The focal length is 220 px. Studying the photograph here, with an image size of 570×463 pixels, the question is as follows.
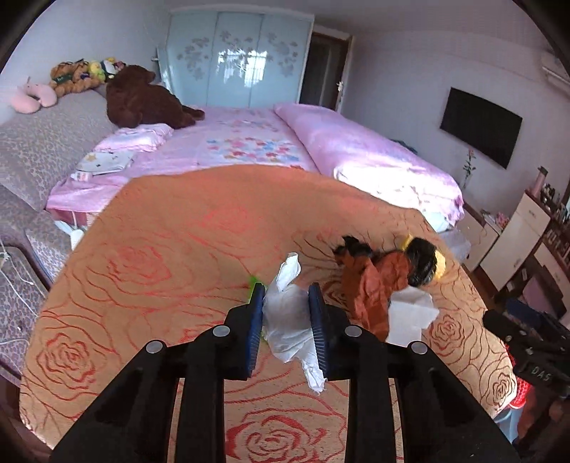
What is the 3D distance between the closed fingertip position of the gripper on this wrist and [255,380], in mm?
79

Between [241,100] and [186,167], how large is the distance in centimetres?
299.4

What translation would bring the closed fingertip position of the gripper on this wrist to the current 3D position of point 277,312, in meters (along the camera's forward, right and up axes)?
(-0.021, -0.004, -0.004)

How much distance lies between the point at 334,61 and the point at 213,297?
14.035 feet

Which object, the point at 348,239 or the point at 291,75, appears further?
the point at 291,75

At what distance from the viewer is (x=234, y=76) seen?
2.693 m

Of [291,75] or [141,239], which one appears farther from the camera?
[291,75]

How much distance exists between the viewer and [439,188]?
31.55 inches

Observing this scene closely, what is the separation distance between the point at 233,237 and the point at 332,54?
4.229 meters

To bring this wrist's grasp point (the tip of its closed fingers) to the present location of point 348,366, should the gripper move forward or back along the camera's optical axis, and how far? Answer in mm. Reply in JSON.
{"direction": "back", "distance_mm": 68}

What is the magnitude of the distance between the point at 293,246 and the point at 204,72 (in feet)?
11.887

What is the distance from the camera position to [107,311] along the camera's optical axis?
0.482 feet

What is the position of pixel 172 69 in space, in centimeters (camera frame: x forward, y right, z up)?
(232.0, -173.4, 258.1)

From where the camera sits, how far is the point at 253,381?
0.461 ft

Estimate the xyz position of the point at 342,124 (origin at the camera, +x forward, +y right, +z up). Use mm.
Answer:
(1257, 375, 732)

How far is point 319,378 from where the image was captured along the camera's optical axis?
0.348 feet

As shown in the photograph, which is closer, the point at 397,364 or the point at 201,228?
the point at 397,364

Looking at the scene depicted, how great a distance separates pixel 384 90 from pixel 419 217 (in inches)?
127.09

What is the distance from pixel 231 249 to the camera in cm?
24.5

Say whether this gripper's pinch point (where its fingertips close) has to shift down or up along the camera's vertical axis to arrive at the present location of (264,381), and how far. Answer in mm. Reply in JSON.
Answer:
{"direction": "down", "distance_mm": 76}

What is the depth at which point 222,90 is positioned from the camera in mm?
2803

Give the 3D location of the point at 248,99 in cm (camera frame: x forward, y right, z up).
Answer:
(299.1, -57.7, 219.9)

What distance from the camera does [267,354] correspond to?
160 millimetres

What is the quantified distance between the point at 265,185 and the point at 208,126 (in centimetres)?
114.9

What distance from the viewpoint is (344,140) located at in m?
0.834

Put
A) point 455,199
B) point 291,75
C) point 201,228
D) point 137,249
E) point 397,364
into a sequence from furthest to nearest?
point 291,75, point 455,199, point 201,228, point 137,249, point 397,364

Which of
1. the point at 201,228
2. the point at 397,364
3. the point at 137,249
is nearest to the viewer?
the point at 397,364
